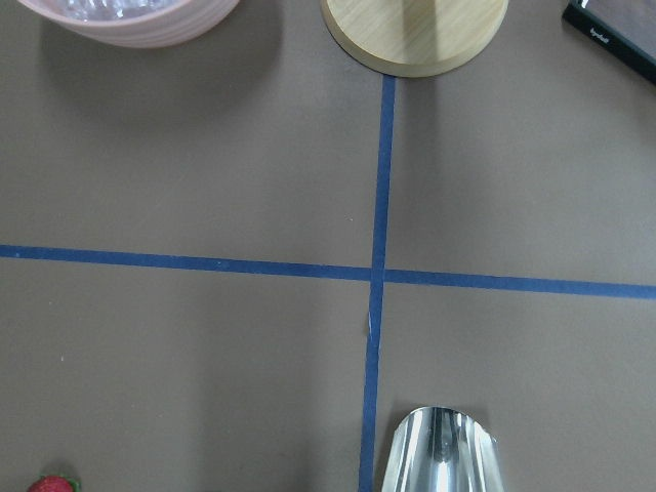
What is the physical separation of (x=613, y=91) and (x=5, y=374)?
52.8cm

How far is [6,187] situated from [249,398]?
0.264 meters

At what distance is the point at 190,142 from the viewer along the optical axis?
0.384m

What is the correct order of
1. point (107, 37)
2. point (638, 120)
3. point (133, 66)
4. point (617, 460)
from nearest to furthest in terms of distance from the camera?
1. point (107, 37)
2. point (617, 460)
3. point (638, 120)
4. point (133, 66)

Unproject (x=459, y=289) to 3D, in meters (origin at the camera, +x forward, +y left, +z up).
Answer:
(0.361, -0.099, -0.034)

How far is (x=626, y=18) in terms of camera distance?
1.184ft

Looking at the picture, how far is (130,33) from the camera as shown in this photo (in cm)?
31.3

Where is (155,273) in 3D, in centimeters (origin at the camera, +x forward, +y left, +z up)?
(37.6, 13.8, -2.3)

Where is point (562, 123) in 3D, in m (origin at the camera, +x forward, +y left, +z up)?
(0.369, -0.181, 0.094)

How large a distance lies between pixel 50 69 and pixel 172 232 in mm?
176

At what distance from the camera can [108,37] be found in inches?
12.67

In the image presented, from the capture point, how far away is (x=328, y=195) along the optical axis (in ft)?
1.225

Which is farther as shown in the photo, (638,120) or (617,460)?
(638,120)

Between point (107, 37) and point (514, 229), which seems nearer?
point (107, 37)

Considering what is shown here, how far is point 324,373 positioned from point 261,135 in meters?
0.194

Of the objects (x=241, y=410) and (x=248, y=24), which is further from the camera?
(x=248, y=24)

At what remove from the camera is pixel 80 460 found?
36.5 centimetres

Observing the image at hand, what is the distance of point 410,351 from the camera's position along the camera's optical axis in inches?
14.14

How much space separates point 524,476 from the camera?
34.6cm

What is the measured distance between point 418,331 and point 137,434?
0.754 ft

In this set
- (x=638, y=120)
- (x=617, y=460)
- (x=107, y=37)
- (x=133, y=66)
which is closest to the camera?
(x=107, y=37)

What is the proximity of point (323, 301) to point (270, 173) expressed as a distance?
0.361 ft

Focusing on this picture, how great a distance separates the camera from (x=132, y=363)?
1.214 feet
